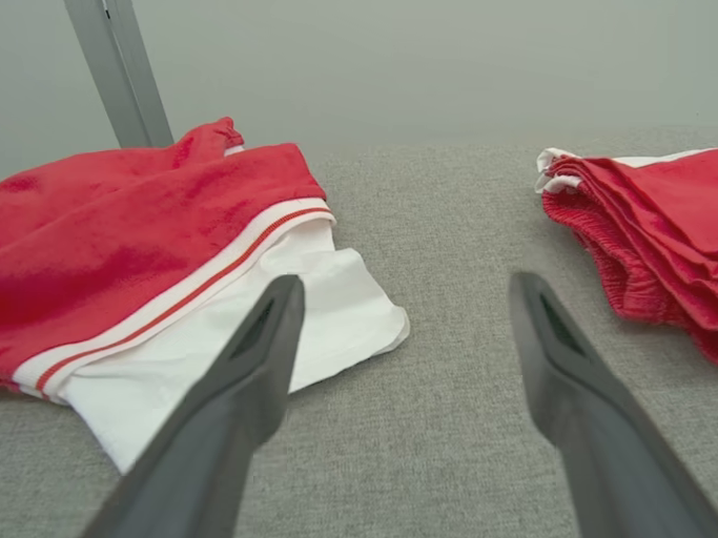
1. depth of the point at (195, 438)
Maybe 2.9in.
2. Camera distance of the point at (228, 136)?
14.4in or so.
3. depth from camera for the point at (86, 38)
It's roughly 24.2in from the lens.
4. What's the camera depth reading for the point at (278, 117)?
Depth: 26.7in.
